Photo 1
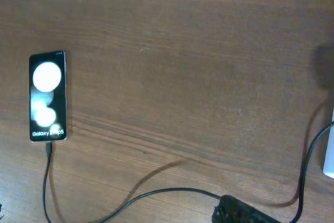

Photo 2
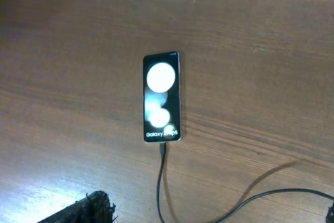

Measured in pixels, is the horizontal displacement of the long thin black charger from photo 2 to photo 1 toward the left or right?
left

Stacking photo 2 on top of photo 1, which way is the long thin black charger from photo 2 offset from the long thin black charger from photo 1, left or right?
right

